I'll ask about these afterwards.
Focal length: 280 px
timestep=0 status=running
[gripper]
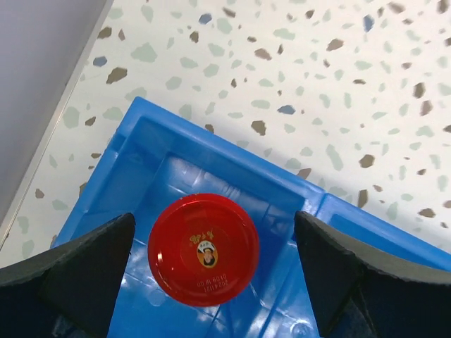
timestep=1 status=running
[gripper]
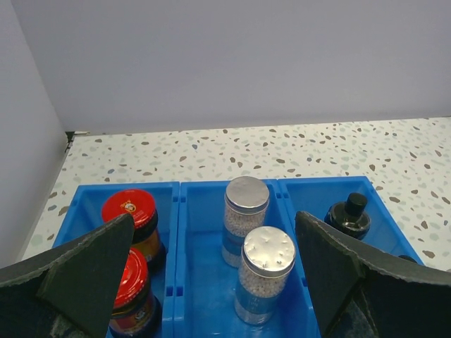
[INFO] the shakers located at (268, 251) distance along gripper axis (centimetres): 5.0
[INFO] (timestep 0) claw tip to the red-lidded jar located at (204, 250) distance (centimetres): 2.6
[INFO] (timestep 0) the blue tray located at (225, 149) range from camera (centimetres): 19.5
